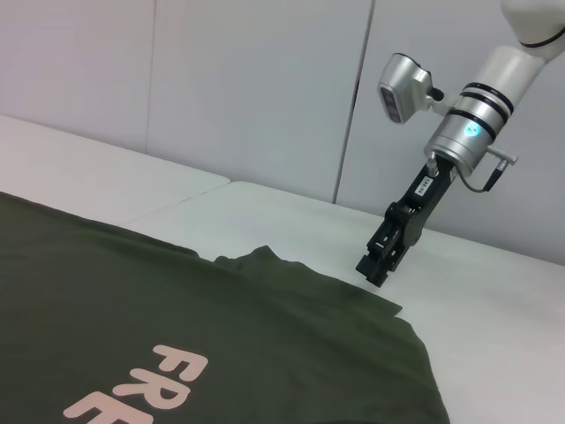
Relative to the camera, the point at (562, 34) sits at a depth of 19.4 inches.
Relative to the camera, the point at (192, 399) sits at a depth of 14.7 inches.
Relative to the camera, the point at (55, 213) sits at a depth of 25.3 inches.
Relative to the camera, the point at (559, 330) sits at a depth of 22.2 inches.
